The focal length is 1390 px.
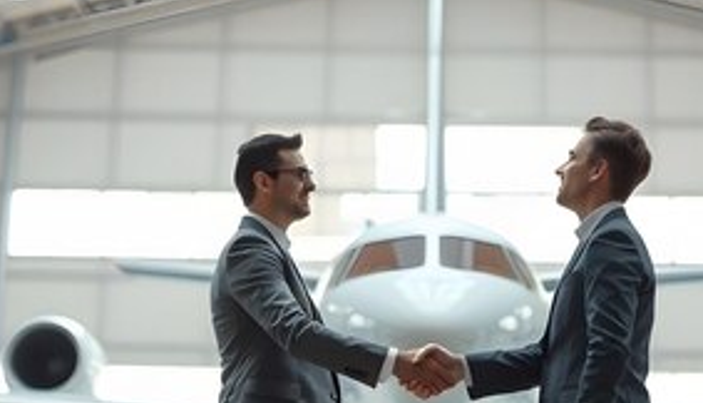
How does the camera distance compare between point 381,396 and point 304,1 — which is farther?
point 304,1

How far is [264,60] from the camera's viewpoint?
113ft

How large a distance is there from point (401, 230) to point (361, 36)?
2116 cm

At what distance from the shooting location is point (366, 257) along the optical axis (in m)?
13.5

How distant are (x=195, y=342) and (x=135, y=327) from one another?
1.45m

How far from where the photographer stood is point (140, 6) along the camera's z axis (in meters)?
34.1

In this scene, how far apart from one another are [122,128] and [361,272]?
863 inches

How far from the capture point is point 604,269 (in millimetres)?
4502

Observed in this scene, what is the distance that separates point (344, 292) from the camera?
511 inches

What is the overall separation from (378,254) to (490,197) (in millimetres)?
19880

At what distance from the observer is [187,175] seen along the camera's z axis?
33.8 metres

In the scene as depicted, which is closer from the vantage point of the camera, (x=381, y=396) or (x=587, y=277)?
(x=587, y=277)

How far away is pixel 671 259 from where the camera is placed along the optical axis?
3267 cm

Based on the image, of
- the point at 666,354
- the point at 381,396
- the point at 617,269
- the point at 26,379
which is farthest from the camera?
the point at 666,354

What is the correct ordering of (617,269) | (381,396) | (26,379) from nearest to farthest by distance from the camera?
(617,269) < (381,396) < (26,379)

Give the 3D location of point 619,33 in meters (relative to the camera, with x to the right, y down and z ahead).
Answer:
(6.66, -4.15, 34.00)

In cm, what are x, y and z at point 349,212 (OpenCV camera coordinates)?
(-5, 26, 3322)

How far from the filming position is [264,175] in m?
5.14

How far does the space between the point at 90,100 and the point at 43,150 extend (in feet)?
5.41

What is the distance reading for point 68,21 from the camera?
112 ft

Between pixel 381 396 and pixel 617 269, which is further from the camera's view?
pixel 381 396

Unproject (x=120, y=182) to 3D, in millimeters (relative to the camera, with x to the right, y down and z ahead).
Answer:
(-5557, -466, 33930)

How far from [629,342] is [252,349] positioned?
132 cm
